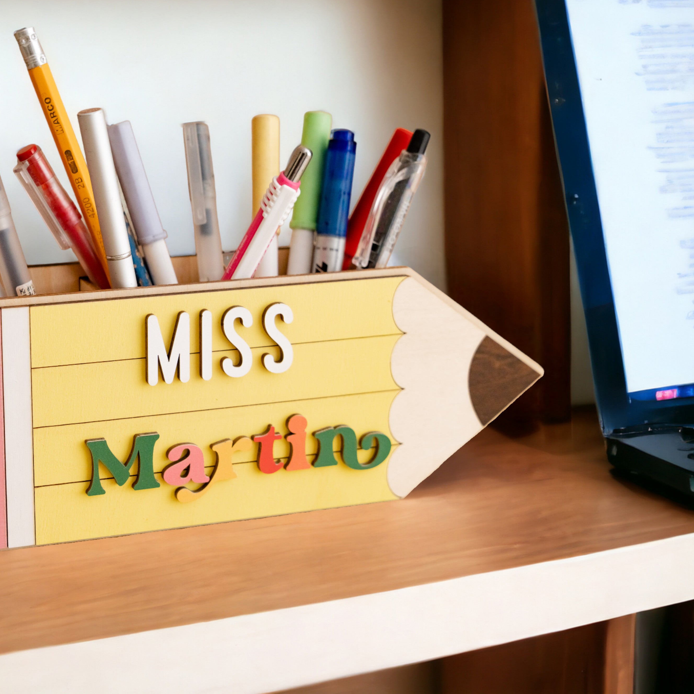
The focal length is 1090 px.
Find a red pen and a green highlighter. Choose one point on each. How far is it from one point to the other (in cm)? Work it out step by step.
Red pen: pixel (59, 211), depth: about 37.3 cm
Green highlighter: pixel (310, 192), depth: about 38.6 cm
Gap in the image plane: about 8.7 cm
Depth gap = 38.6 - 37.3 = 1.3 cm
Straight-line distance = sqrt(gap in the image plane^2 + depth gap^2) = sqrt(8.7^2 + 1.3^2) = 8.8 cm
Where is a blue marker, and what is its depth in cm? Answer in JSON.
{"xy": [334, 203], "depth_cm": 37.9}
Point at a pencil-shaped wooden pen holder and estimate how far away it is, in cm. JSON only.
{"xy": [169, 402], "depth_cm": 34.1}
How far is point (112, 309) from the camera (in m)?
0.334
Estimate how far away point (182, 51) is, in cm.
45.5
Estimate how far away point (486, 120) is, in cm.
44.6
